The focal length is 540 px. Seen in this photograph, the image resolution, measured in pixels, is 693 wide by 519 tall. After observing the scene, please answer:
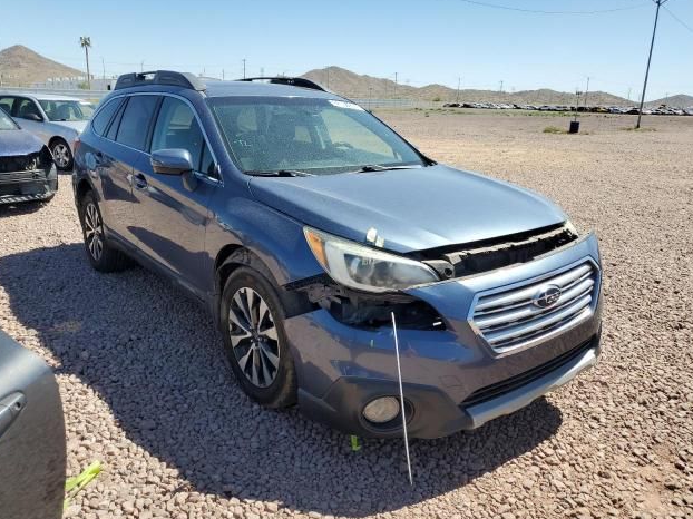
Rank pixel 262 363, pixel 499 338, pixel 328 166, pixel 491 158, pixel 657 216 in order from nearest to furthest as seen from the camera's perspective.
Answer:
1. pixel 499 338
2. pixel 262 363
3. pixel 328 166
4. pixel 657 216
5. pixel 491 158

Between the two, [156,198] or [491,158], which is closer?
[156,198]

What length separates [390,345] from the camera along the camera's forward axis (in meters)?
2.35

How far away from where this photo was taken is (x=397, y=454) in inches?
111

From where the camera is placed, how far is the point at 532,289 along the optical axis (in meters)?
2.54

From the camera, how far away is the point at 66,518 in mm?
2347

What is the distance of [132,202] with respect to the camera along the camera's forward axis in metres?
4.35

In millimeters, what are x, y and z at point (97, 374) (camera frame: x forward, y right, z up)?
(3497, -1619, -749)

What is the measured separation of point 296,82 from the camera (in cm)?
492

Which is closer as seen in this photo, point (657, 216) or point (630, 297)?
point (630, 297)

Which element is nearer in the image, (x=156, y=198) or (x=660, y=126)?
(x=156, y=198)

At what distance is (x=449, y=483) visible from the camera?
8.61ft

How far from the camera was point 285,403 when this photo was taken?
2.89 metres

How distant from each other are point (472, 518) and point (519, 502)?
263 millimetres

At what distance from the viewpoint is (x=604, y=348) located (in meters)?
4.01

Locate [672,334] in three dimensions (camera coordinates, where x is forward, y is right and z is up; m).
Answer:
(4.25, 2.58, -0.60)

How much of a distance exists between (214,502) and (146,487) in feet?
1.17

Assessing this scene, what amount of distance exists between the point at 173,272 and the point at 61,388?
1030 millimetres

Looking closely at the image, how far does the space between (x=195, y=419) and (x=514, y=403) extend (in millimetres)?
1756

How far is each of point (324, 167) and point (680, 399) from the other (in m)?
2.70

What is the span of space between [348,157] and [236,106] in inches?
33.7

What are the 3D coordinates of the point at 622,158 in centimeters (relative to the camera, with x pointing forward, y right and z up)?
(1698, 874, 320)

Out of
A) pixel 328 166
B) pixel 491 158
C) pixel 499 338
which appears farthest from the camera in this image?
pixel 491 158
